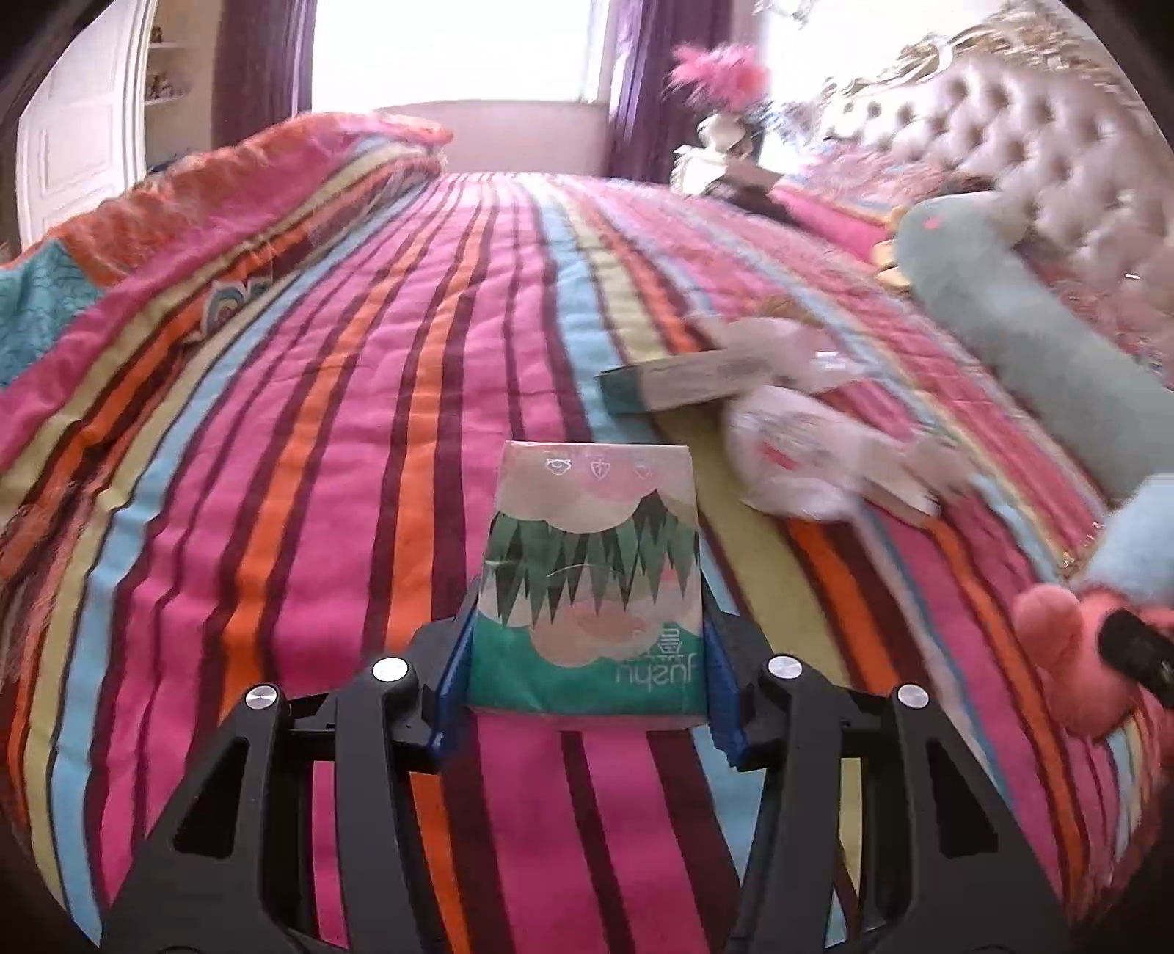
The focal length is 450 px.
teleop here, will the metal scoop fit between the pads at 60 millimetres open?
No metal scoop in view, so I can't say.
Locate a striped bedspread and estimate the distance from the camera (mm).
(x=331, y=456), 194 millimetres
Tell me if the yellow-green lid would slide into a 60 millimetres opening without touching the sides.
This image doesn't seem to have a yellow-green lid in it.
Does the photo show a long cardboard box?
yes
